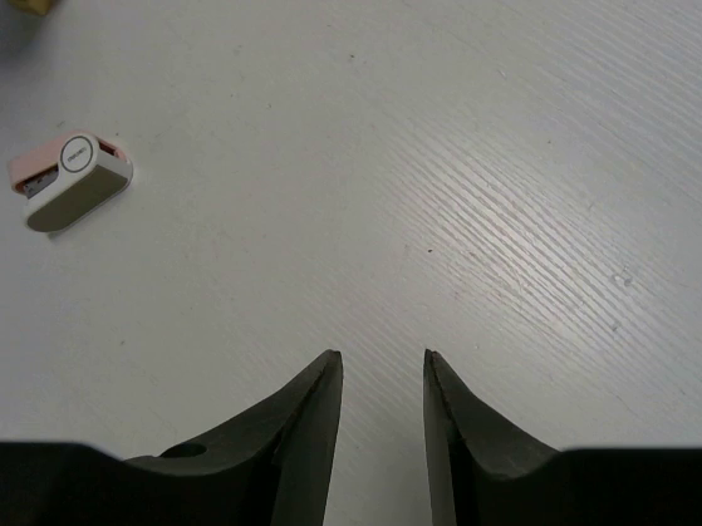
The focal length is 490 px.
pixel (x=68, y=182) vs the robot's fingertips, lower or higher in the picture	higher
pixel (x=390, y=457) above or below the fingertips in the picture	below
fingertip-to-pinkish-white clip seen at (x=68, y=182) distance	23 centimeters
